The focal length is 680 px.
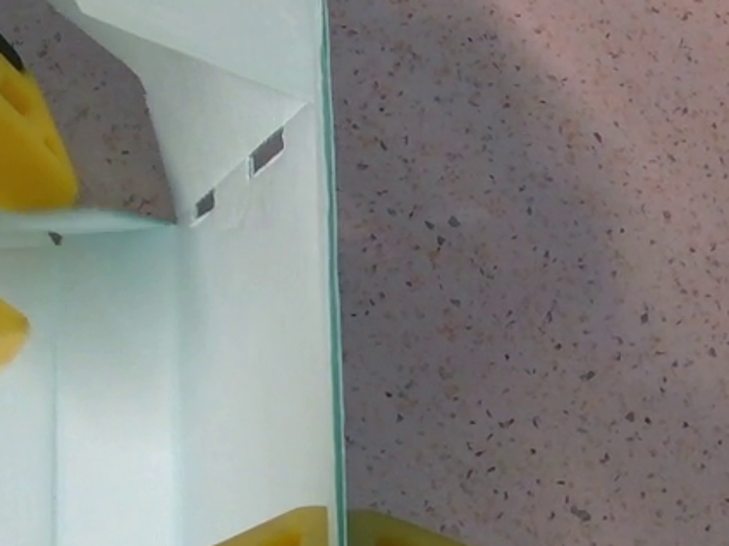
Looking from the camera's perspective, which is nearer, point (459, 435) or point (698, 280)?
point (459, 435)

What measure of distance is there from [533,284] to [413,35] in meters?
0.11

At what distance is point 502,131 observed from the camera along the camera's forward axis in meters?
0.26

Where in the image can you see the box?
(236, 390)

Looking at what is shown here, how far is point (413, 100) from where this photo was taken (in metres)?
0.26

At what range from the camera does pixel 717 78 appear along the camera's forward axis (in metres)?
0.28

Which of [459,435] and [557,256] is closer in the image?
[459,435]

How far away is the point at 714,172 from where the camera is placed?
10.63 inches

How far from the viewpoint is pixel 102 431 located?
198 millimetres

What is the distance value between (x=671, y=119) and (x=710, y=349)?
0.09m

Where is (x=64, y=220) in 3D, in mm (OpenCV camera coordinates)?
(-94, -16, 207)

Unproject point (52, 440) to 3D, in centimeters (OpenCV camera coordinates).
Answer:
(-9.3, 5.0, 19.4)

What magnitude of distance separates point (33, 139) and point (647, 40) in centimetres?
23.6

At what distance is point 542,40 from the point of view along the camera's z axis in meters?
0.27

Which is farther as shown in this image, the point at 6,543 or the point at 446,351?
the point at 446,351

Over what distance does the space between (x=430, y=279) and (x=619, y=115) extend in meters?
0.10

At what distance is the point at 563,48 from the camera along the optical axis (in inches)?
10.71

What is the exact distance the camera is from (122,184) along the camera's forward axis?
0.744ft
